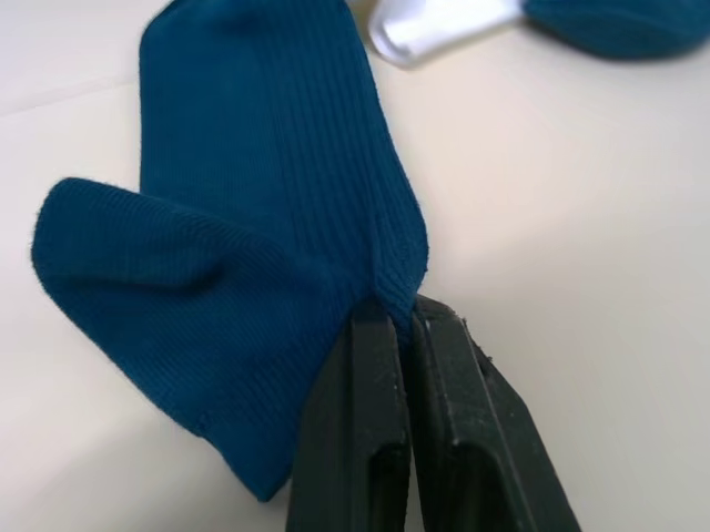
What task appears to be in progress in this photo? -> A gripper appears to be grasping or handling a piece of fabric.
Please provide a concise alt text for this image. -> Black gripper jaws hold a ribbed, dark blue cloth item above a pale surface, with a blurred silver and blue item near the top edge.
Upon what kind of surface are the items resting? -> The items are resting on a plain, pale, off-white surface.
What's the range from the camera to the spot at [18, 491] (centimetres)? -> roughly 8.6cm
